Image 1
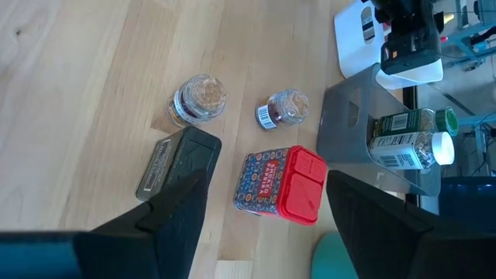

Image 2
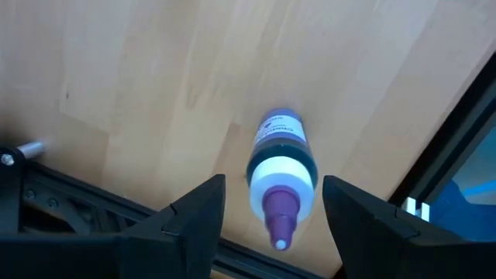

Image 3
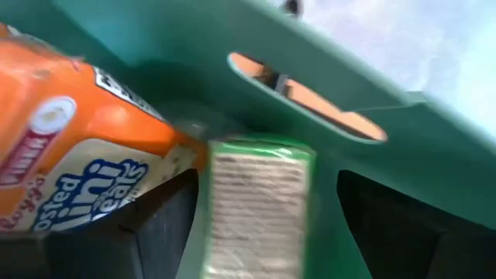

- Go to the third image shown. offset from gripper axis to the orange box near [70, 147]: Left: 6 centimeters, up: 3 centimeters.
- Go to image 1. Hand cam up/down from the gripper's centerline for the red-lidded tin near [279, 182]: Down.
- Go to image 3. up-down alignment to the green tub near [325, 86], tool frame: Up: 4 centimeters.
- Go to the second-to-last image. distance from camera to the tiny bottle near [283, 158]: 11 centimeters.
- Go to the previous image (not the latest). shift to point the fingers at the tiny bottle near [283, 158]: Right: 0 centimeters, up: 1 centimeter.
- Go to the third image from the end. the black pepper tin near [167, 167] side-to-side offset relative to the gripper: Left: 6 centimeters.
